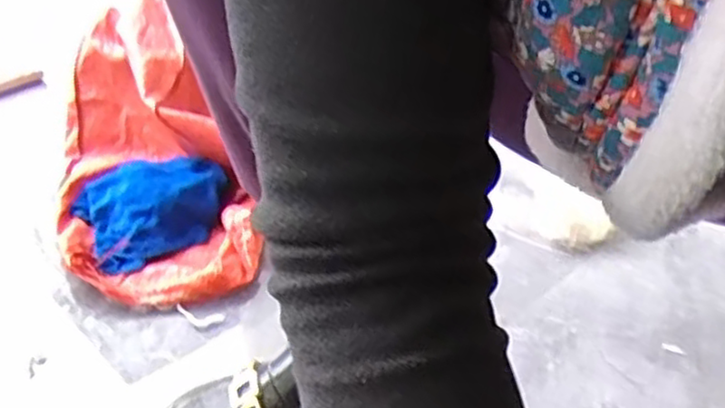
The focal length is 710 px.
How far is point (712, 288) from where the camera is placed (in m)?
0.779

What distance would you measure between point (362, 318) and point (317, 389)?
29 mm

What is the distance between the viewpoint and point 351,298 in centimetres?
23.9

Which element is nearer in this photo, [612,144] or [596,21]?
[596,21]

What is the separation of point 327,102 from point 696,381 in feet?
1.889

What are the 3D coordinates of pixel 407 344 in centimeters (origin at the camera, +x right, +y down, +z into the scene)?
(1.5, 4.7, 23.7)

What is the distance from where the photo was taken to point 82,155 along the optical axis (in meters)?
0.900

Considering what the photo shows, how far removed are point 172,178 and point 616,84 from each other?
684 mm

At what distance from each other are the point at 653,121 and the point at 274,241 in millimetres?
131

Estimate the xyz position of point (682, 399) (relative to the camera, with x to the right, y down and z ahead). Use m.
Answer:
(0.291, 0.178, 0.648)

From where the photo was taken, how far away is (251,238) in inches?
30.52

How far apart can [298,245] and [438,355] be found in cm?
6.0

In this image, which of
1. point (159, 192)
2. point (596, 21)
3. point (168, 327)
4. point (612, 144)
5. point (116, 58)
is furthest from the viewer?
point (116, 58)

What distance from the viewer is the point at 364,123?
0.236m

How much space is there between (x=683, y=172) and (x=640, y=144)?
16 mm

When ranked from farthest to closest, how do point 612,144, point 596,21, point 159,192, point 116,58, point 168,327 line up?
point 116,58
point 159,192
point 168,327
point 612,144
point 596,21

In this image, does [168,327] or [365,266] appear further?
[168,327]

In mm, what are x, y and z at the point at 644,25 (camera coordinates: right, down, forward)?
(80, -51, 203)

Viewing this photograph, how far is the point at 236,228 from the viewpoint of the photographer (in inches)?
30.70

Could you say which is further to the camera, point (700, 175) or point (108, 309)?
point (108, 309)

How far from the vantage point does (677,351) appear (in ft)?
2.276

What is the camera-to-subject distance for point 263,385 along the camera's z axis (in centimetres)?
56.1

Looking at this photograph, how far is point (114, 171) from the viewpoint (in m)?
0.833
